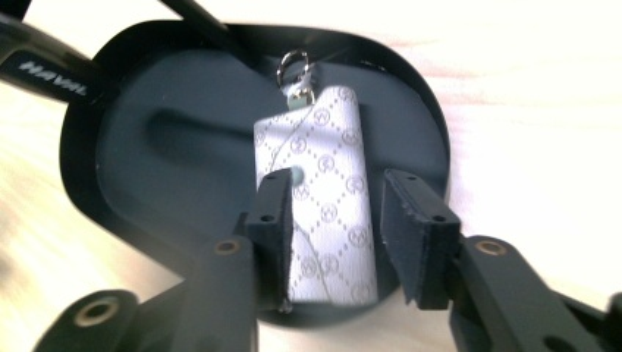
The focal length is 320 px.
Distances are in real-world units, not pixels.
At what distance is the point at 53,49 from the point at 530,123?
299mm

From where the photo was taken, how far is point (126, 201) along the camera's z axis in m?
0.254

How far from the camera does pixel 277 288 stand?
7.8cm

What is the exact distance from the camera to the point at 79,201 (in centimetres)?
24.1

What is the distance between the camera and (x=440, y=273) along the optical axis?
7.4 cm

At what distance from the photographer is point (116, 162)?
0.269 metres

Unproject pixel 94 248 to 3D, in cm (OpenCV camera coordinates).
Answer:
(-17.6, 6.0, 25.9)

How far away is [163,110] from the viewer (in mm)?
255

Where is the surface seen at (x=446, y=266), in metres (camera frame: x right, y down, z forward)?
(0.031, 0.021, 0.073)

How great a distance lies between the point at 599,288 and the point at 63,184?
1.082 ft

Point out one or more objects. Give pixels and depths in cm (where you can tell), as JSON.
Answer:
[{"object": "metal ring", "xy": [294, 62]}, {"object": "grey patterned pouch", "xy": [330, 198], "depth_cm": 16.2}]

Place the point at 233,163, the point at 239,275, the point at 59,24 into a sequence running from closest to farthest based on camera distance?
1. the point at 239,275
2. the point at 233,163
3. the point at 59,24

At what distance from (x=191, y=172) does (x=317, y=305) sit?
0.130 metres

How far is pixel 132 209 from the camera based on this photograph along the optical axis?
0.250 meters

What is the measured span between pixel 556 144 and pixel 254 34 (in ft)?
0.561

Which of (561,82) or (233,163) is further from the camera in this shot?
(233,163)

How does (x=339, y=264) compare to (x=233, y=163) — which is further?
(x=233, y=163)

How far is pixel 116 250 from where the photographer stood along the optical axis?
247 mm
